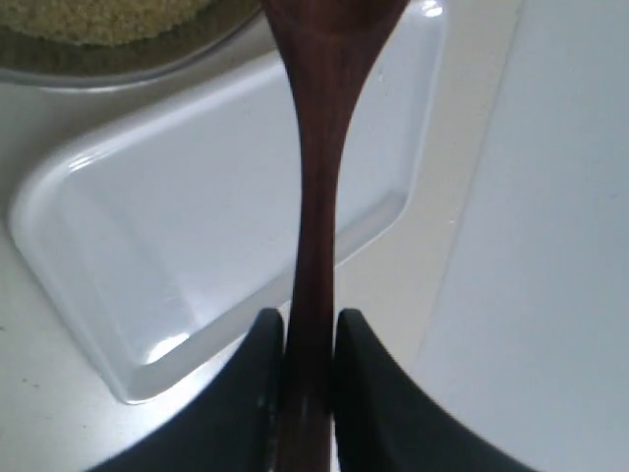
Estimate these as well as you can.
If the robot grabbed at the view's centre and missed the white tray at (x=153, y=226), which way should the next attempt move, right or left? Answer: Left.
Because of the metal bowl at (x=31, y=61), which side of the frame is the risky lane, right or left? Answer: Left.
